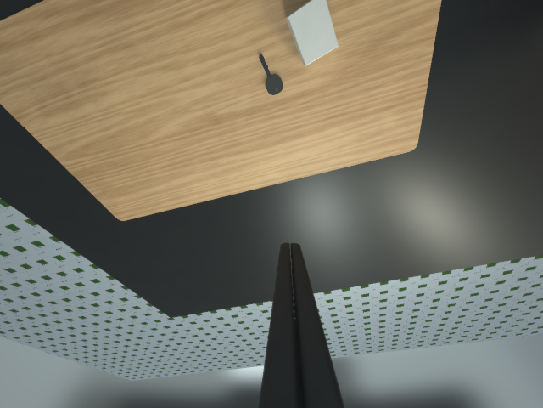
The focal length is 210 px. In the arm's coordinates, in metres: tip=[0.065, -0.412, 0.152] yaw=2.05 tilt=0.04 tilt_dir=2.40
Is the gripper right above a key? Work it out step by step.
Key: at (271, 79)
Spot straight below the gripper: (275, 112)
Error right in the picture ~ -0.007 m
Error up in the picture ~ 0.042 m
Picture right, in the arm's axes = (cos(yaw), sin(yaw)) = (cos(2.05), sin(2.05)) = (-0.461, 0.887)
Picture up, in the arm's axes = (-sin(yaw), cos(yaw)) = (-0.887, -0.461)
Move = error right * picture right + error up * picture up = -0.007 * (-0.461, 0.887) + 0.042 * (-0.887, -0.461) = (-0.034, -0.026) m
Goal = tip + move = (0.065, -0.412) + (-0.034, -0.026) = (0.031, -0.438) m
Length of the move = sqrt((-0.034)**2 + (-0.026)**2) = 0.043 m
Lined up (within 0.02 m)? 0.043 >= 0.02, so no
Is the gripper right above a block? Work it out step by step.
Block: at (312, 31)
Spot straight below the gripper: (275, 112)
Error right in the picture ~ 0.035 m
Error up in the picture ~ 0.092 m
Picture right, in the arm's axes = (cos(yaw), sin(yaw)) = (cos(2.05), sin(2.05)) = (-0.461, 0.887)
Picture up, in the arm's axes = (-sin(yaw), cos(yaw)) = (-0.887, -0.461)
Move = error right * picture right + error up * picture up = 0.035 * (-0.461, 0.887) + 0.092 * (-0.887, -0.461) = (-0.098, -0.011) m
Goal = tip + move = (0.065, -0.412) + (-0.098, -0.011) = (-0.033, -0.423) m
Length of the move = sqrt((-0.098)**2 + (-0.011)**2) = 0.099 m
Lined up (within 0.02 m)? 0.099 >= 0.02, so no
